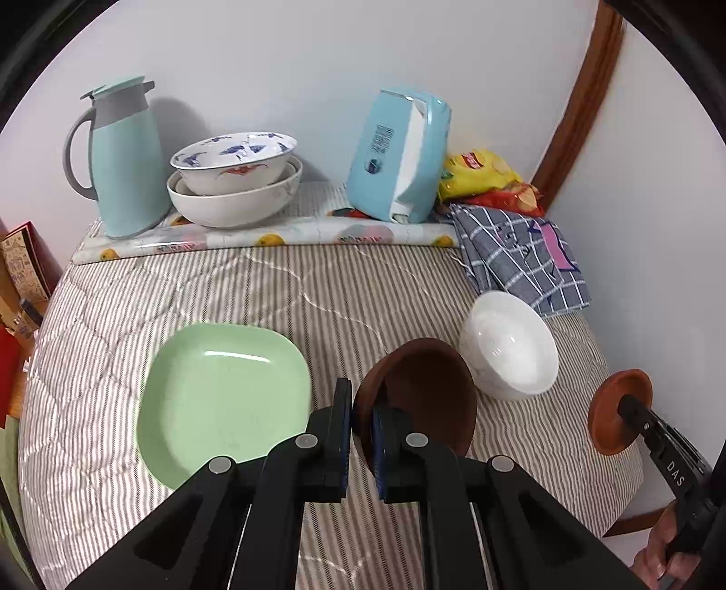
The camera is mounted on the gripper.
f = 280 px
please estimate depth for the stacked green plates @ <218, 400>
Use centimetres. 20.8
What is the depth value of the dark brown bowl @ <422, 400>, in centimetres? 13.7
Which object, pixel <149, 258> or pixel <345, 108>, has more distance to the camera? pixel <345, 108>
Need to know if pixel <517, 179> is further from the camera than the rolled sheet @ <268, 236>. yes
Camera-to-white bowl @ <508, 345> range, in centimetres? 29.3
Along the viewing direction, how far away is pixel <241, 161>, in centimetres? 37.4
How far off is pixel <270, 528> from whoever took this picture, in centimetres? 4.6
